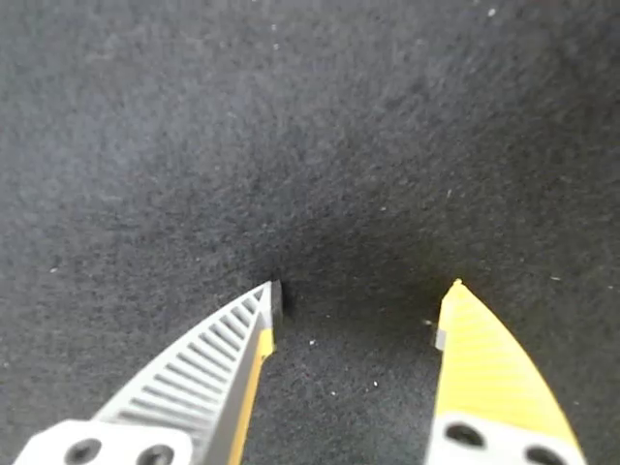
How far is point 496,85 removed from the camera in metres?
0.072

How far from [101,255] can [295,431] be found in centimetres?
6.6

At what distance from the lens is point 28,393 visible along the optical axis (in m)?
0.110

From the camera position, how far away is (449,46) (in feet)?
0.229

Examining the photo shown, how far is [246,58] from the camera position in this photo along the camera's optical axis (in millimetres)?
72

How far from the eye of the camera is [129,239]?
8.9 centimetres

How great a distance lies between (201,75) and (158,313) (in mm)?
52

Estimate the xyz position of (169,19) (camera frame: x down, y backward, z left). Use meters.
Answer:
(-0.034, -0.070, 0.022)

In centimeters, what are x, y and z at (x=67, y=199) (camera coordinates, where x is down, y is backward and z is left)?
(-0.7, -8.6, 4.7)

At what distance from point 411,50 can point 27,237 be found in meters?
0.082

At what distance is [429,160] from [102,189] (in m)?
0.062

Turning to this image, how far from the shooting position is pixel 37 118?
79 mm

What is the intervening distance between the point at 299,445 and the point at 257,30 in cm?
10.0

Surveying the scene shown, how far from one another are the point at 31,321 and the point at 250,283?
0.052m

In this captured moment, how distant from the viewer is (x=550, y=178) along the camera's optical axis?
3.14 inches

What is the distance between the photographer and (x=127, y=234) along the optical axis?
0.290ft

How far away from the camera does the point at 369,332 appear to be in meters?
0.099

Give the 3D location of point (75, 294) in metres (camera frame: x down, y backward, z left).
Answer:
(0.013, -0.095, 0.051)
